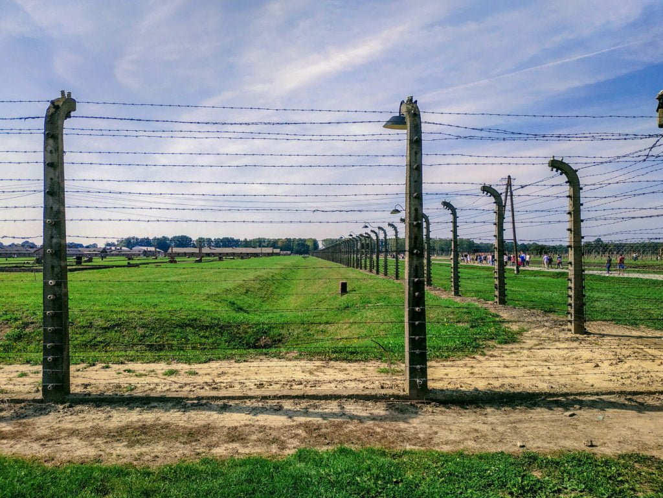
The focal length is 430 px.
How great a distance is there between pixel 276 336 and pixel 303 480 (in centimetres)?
922

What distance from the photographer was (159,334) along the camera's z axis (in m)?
11.9

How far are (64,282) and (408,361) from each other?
5063 mm

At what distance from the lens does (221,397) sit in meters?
6.21

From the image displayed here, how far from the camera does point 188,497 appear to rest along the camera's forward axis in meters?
3.67

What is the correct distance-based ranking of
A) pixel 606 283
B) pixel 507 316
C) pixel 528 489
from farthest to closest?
pixel 606 283 > pixel 507 316 > pixel 528 489

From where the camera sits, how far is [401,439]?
496cm

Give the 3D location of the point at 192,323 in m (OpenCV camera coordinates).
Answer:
(-4.09, 2.20, 12.78)

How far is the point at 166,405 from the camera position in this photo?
6.02 meters

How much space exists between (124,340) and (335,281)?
18651 mm

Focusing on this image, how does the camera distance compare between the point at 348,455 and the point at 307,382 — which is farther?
the point at 307,382

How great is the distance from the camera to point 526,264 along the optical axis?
5431 centimetres

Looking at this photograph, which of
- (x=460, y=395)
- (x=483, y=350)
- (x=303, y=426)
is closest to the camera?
(x=303, y=426)

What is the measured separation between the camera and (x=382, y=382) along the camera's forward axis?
7.06 metres

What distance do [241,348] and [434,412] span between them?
639cm

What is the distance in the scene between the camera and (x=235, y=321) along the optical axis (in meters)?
13.5

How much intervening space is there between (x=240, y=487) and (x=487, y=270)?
121 ft

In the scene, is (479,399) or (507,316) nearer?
(479,399)

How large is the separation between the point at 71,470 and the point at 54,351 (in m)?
2.60

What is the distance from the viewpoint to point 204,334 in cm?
1224

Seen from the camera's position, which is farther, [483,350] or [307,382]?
[483,350]

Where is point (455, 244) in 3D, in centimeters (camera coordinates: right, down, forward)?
(452, -18, 1583)

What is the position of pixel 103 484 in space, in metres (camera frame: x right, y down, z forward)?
(-2.04, 2.11, 3.89)
